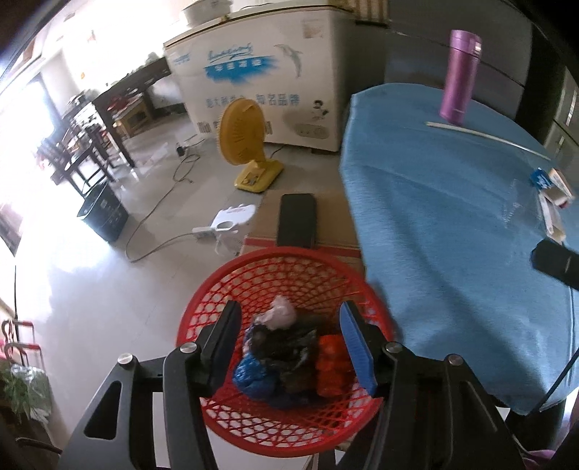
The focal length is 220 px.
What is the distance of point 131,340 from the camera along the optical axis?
2.561 ft

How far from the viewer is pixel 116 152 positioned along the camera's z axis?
1.826 m

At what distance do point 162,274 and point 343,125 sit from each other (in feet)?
3.925

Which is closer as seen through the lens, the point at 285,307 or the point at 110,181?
the point at 285,307

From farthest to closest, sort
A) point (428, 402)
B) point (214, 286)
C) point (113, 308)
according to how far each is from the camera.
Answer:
point (113, 308)
point (214, 286)
point (428, 402)

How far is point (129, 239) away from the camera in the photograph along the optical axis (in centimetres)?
108.5

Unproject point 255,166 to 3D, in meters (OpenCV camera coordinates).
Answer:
(-0.182, -0.436, 1.119)

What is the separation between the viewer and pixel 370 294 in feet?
0.741

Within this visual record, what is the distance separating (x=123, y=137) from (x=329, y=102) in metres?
2.767

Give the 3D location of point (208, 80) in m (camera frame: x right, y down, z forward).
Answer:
(-0.472, -0.978, 0.955)

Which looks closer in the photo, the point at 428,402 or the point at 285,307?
the point at 428,402

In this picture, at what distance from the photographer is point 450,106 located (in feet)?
0.960

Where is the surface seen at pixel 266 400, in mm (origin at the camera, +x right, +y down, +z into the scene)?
(-31, 205, 249)

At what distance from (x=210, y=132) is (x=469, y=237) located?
159.6 cm

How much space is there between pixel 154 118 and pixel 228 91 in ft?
6.799

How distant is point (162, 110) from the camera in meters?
2.083

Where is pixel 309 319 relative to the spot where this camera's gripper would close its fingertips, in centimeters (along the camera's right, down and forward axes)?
(2.8, 6.7, 17.5)

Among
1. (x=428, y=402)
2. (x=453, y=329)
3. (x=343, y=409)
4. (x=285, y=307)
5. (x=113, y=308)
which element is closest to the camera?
(x=428, y=402)

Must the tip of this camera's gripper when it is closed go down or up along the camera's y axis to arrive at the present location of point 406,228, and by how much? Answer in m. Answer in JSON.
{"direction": "up", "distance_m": 0.055}

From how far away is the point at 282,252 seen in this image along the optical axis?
266 millimetres

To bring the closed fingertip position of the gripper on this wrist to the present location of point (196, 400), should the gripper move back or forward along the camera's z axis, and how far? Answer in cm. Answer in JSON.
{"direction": "back", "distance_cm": 7.9}

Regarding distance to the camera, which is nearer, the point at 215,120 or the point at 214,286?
the point at 214,286

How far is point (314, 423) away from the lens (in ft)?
0.657

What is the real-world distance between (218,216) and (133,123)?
260.4 centimetres

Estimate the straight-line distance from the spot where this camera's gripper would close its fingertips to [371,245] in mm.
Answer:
141

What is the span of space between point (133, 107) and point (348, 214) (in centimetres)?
306.7

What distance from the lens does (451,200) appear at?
0.215 meters
